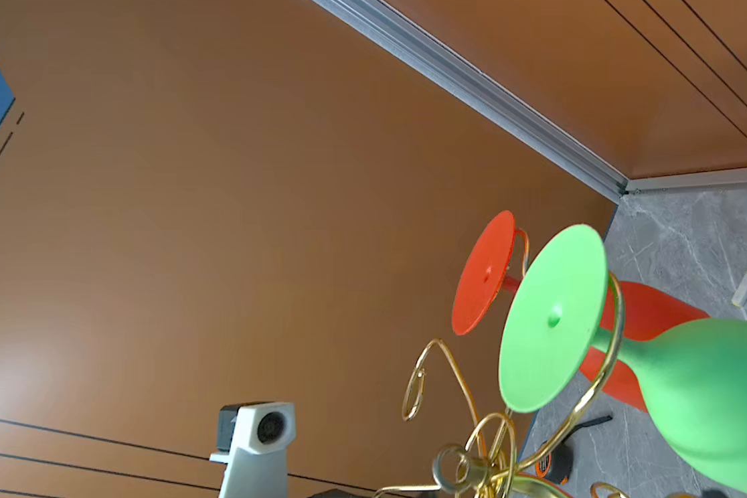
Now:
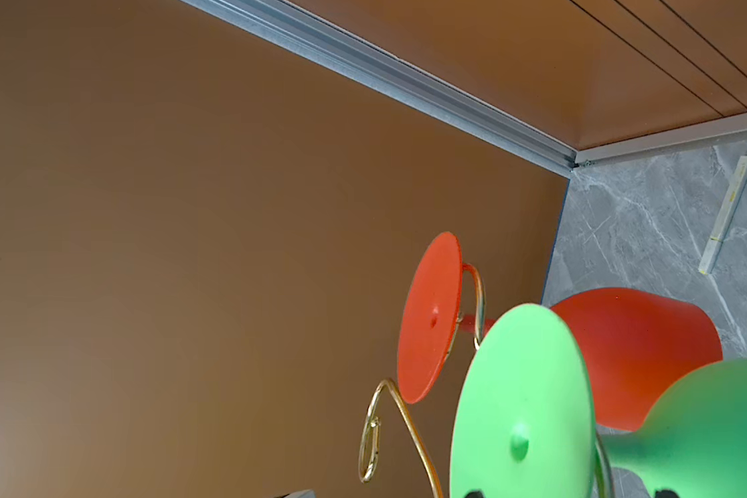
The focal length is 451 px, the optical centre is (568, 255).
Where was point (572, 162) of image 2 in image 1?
[623, 189]
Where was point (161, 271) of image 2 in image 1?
[253, 224]
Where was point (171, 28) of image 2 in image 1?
[300, 21]
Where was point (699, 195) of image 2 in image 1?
[740, 233]
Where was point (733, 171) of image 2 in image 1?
out of view
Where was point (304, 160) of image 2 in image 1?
[386, 149]
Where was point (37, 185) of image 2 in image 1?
[173, 135]
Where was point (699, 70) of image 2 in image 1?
out of view
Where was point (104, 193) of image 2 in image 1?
[221, 150]
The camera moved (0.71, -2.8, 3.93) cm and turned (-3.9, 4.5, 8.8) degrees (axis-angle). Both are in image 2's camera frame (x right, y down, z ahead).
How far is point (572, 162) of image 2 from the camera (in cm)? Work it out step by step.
Match in image 1: (623, 189)
Lens distortion: small
Corrected for the turn = (623, 189) rotated by (3.9, -4.5, -8.8) degrees = (575, 153)
Parallax in y = 153 − 162 = -9 px, too small to triangulate
Depth ≈ 84.5 cm
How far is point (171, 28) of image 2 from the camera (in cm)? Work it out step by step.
Match in image 1: (300, 21)
Lens distortion: small, but non-square pixels can throw off triangulation
Depth ≈ 54.0 cm
